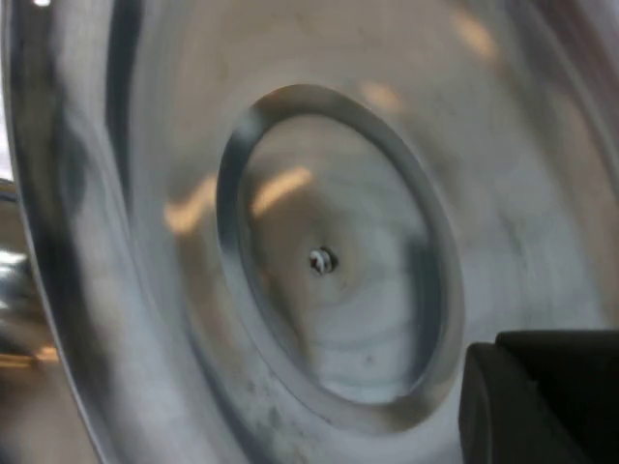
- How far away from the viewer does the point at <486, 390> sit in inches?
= 3.6
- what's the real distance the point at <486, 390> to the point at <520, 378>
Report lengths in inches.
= 0.3
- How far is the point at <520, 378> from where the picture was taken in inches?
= 3.7
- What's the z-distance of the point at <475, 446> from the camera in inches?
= 3.9
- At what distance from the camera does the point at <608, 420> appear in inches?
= 3.7
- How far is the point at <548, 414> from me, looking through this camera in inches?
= 3.3
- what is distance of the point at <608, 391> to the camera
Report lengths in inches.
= 3.7
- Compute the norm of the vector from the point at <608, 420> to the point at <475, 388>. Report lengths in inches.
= 0.8
